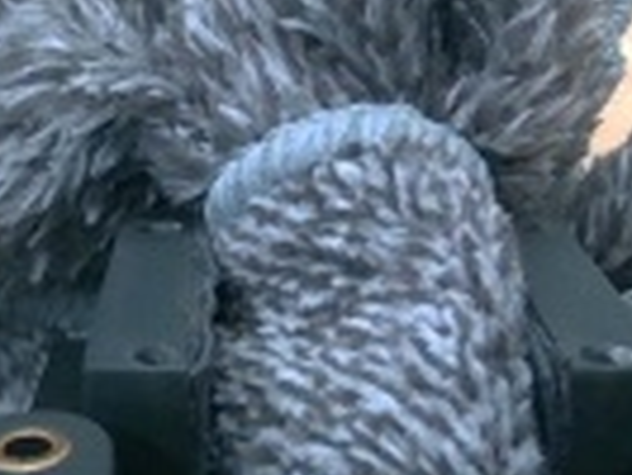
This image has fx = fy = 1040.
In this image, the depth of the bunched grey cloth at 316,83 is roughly 11.3 centimetres.
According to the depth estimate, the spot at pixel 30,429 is 7.3 centimetres from the camera.
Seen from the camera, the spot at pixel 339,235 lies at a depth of 9.3 centimetres.
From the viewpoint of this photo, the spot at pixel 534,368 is 8.6 centimetres away.
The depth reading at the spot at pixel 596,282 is 9.4 centimetres.
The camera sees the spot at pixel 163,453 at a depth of 7.6 centimetres.
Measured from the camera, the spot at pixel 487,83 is 11.1 centimetres away.
